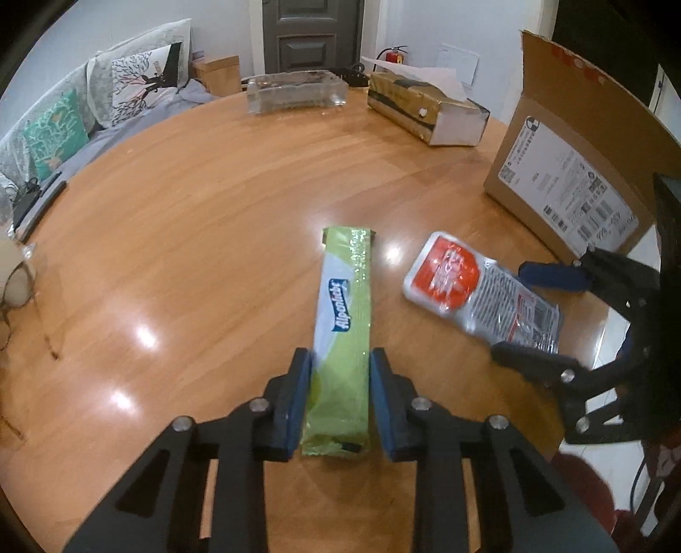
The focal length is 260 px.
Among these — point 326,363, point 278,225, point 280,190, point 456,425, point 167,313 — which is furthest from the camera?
point 280,190

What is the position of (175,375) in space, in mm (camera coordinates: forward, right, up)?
(122, -94, -50)

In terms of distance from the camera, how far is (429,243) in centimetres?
17.0

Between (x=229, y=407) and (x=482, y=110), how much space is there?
0.397 m

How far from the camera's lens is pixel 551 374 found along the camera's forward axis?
0.095 m

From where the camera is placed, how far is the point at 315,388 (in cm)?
11.2

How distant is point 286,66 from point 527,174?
2.109m

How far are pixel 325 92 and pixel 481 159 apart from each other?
9.75 inches

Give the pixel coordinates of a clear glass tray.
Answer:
[296, 92]

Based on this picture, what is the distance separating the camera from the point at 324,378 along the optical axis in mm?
114

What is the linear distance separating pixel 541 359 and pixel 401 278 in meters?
0.100

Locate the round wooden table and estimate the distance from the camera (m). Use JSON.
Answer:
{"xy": [192, 221], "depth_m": 0.188}

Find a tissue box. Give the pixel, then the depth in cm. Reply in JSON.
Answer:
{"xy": [425, 108], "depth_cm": 24.2}

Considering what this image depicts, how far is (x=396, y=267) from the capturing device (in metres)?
0.169

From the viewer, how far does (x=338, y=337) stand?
4.97 inches

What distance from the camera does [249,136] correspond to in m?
0.274

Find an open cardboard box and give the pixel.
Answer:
(570,169)

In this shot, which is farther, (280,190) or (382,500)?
(280,190)

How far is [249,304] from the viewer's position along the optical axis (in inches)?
5.89

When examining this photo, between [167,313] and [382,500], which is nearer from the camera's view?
[382,500]

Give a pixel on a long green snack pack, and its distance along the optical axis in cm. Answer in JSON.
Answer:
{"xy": [344, 323], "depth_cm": 13.1}

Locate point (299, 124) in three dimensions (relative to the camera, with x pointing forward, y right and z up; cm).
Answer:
(29.3, -5.3, 21.6)
